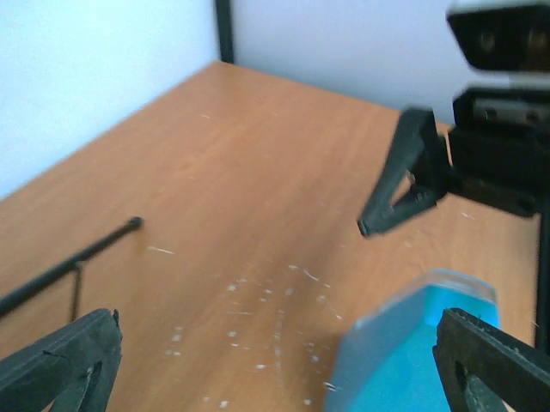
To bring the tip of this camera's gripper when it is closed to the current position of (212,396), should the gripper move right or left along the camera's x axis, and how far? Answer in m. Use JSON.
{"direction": "left", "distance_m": 0.059}

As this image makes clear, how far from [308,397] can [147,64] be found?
628mm

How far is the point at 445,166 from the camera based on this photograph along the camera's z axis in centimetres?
21.2

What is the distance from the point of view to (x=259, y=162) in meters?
0.56

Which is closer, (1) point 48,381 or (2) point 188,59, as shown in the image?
(1) point 48,381

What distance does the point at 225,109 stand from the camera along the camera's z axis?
66.5 centimetres

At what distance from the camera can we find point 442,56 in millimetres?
609

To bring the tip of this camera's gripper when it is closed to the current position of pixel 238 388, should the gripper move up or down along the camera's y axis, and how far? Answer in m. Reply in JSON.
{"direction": "down", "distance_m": 0.143}

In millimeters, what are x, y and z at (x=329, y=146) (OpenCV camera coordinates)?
(100, -106, 587)

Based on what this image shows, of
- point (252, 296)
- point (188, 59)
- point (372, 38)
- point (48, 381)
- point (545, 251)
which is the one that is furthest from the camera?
point (188, 59)

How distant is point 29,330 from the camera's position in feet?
1.19

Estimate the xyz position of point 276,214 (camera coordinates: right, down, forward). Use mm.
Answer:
(6, 10, 481)

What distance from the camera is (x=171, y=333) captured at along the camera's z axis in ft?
1.19

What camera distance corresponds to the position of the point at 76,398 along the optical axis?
0.260 ft

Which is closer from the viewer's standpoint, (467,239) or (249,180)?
(467,239)

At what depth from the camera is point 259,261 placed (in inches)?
16.81

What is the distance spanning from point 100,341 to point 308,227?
15.44 inches

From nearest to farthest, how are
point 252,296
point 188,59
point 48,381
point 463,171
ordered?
point 48,381 → point 463,171 → point 252,296 → point 188,59

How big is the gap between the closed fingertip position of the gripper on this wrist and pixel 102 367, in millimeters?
47

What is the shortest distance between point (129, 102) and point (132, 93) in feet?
0.06

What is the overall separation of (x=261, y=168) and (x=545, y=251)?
40.9 centimetres

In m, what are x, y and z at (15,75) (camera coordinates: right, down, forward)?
(-0.355, -0.182, 0.461)

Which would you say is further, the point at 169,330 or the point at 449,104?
the point at 449,104

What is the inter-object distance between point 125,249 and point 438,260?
0.41 metres

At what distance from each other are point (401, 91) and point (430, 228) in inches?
13.77

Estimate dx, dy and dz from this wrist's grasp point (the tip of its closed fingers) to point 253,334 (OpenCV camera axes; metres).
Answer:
(-0.022, 0.103, 0.269)

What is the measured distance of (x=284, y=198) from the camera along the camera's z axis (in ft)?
1.65
